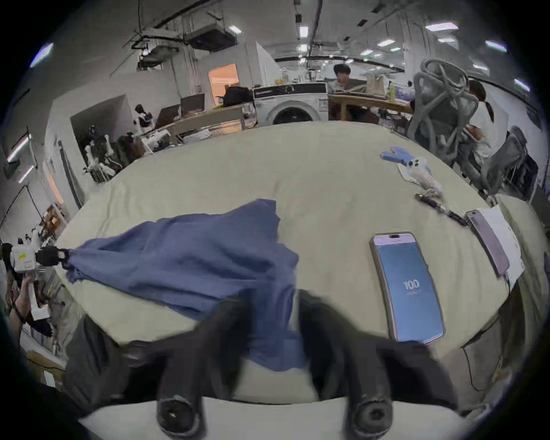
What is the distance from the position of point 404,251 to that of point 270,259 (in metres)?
0.172

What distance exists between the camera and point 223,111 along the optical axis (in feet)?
3.225

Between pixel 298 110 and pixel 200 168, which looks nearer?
pixel 200 168

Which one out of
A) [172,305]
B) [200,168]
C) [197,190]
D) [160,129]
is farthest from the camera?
[160,129]

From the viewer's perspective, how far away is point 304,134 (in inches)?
25.13

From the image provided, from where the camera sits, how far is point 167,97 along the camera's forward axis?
3.711 meters

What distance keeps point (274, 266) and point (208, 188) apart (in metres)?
0.295

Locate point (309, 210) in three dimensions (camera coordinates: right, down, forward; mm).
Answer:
(56, -15, 256)

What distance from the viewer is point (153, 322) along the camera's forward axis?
13.8 centimetres

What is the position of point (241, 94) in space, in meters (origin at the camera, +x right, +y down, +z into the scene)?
(-0.262, -0.994, 1.021)

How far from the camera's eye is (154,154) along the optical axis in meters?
1.021

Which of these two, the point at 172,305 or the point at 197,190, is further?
the point at 197,190

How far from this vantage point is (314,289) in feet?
0.532

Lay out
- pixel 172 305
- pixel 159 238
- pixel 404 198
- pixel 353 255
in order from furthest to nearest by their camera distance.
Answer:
pixel 404 198 > pixel 159 238 > pixel 353 255 > pixel 172 305

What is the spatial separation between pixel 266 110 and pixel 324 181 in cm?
116.6

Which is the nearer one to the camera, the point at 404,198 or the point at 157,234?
the point at 157,234

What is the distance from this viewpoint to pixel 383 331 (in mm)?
112

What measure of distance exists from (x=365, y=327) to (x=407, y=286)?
0.220ft

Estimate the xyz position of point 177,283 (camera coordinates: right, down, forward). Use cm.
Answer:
(-8.9, 5.8, 12.5)

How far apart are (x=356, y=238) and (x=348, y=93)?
52.53 inches

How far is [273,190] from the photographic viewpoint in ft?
1.030

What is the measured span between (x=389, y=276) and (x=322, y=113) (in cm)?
135.1

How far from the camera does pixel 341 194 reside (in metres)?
0.279
